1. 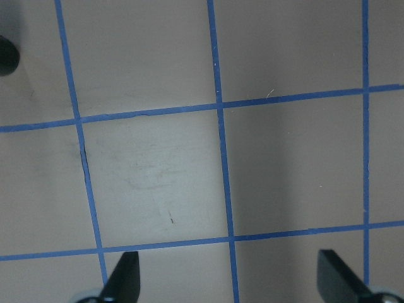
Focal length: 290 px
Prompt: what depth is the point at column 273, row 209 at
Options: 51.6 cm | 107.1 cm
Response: 51.6 cm

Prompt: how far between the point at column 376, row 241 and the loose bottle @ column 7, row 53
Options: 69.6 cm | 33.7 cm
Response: 69.6 cm

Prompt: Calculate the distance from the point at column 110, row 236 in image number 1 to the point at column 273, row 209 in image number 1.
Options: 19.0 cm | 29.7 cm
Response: 29.7 cm

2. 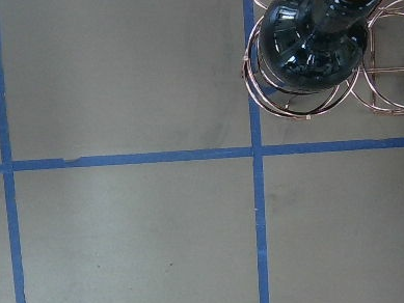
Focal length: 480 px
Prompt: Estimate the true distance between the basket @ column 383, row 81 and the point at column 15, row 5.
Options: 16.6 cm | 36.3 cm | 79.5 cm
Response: 36.3 cm

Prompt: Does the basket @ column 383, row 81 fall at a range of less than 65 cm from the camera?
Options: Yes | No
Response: Yes

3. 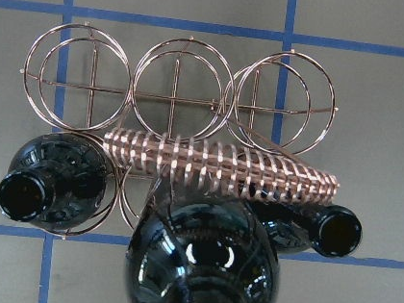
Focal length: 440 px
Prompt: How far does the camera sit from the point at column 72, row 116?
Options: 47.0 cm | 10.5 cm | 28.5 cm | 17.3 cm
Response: 47.0 cm

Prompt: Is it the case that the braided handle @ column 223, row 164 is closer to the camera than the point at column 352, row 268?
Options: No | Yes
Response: Yes

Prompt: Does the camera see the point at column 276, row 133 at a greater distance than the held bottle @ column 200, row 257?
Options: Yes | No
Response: Yes

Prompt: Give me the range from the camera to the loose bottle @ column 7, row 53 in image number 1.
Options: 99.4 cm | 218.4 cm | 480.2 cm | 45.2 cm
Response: 45.2 cm

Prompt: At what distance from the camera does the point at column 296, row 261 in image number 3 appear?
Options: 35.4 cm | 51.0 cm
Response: 51.0 cm

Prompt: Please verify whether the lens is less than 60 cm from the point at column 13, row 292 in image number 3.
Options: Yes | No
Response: Yes

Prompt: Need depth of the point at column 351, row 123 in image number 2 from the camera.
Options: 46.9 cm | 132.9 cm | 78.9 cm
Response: 46.9 cm

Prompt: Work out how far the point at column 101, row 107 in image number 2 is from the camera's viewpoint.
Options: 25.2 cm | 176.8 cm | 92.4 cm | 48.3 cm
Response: 48.3 cm

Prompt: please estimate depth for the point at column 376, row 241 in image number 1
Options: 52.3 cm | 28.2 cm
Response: 52.3 cm

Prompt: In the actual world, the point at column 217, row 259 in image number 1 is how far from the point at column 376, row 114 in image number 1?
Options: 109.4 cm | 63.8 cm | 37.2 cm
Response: 37.2 cm

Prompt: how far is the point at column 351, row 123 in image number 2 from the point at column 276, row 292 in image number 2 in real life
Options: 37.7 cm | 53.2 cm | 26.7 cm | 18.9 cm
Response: 18.9 cm

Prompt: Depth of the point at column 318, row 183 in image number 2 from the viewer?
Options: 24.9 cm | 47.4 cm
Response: 47.4 cm

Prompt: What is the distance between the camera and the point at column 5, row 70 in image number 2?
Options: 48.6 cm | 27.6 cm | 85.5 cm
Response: 48.6 cm

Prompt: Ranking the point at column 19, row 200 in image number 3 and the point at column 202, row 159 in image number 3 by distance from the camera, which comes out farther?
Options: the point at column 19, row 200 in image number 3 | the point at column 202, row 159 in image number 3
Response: the point at column 19, row 200 in image number 3

